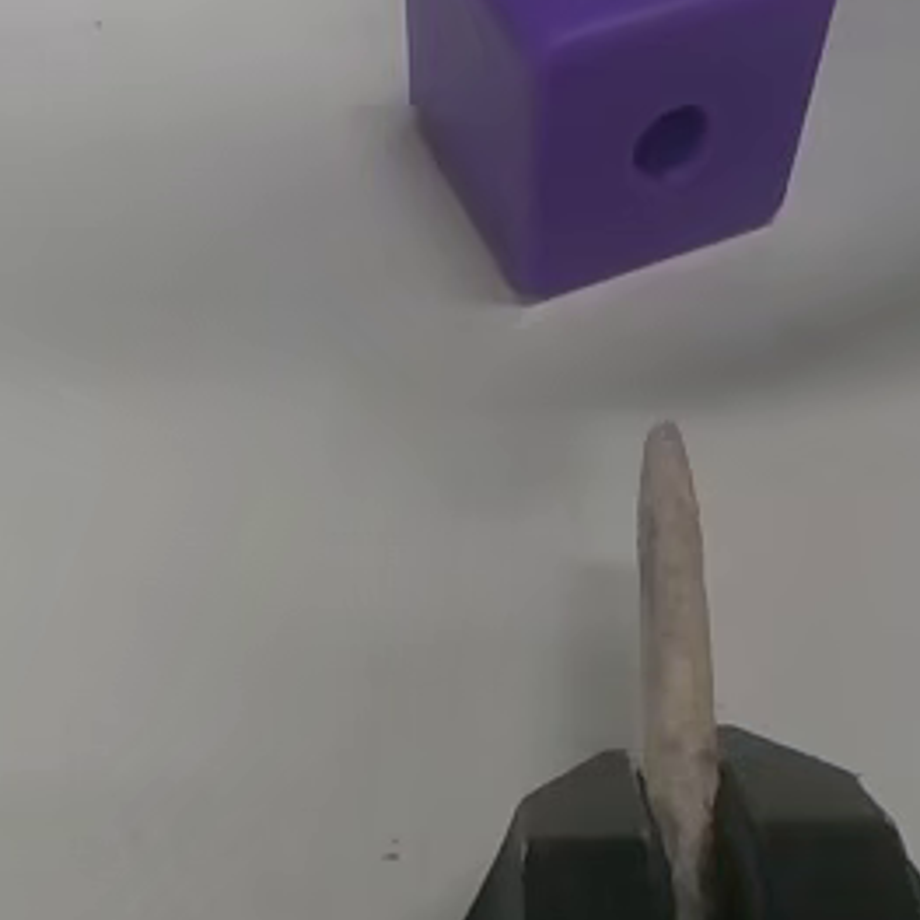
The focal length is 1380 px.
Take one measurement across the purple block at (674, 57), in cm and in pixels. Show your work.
Actual size ≈ 4.0 cm
Opposite edges: (406, 69), (819, 52)
Size in pixels = √((819 − 406)² + (69 − 52)²) = 413 px
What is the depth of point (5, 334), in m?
0.123
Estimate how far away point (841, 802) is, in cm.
8.1
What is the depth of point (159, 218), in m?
0.131
